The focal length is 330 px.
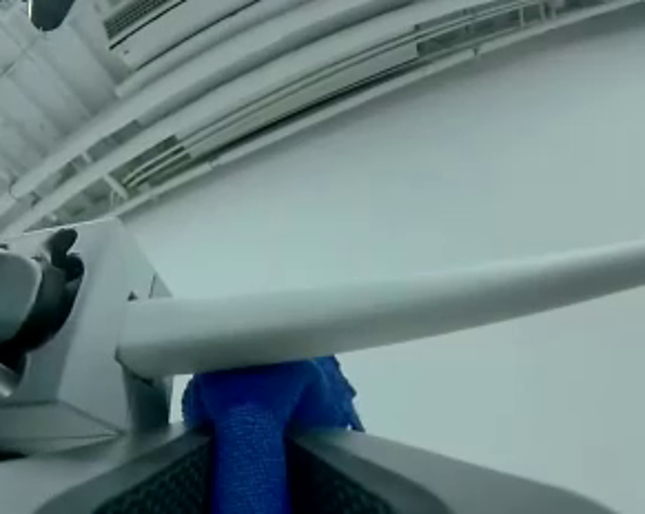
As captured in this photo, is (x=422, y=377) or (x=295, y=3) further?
(x=295, y=3)

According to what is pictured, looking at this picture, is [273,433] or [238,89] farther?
[238,89]

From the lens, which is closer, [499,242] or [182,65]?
[499,242]

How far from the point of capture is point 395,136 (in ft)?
4.508

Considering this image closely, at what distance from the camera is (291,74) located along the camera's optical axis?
4.419 feet

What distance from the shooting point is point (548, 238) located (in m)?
0.926

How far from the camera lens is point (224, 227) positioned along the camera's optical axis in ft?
4.524

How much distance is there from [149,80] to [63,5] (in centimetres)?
134.4

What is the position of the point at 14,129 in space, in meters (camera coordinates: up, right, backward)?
(0.783, -1.794, -1.397)

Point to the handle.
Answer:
[442,300]

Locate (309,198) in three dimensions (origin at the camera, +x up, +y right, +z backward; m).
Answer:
(0.234, -0.050, -1.319)

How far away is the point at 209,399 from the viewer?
9.8cm

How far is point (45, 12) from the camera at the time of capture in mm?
177

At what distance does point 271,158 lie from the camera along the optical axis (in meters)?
1.553

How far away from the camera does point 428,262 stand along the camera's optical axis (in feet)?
3.313

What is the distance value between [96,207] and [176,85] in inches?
46.47

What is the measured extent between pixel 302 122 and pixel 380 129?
0.354m

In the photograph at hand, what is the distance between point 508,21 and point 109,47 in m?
1.971
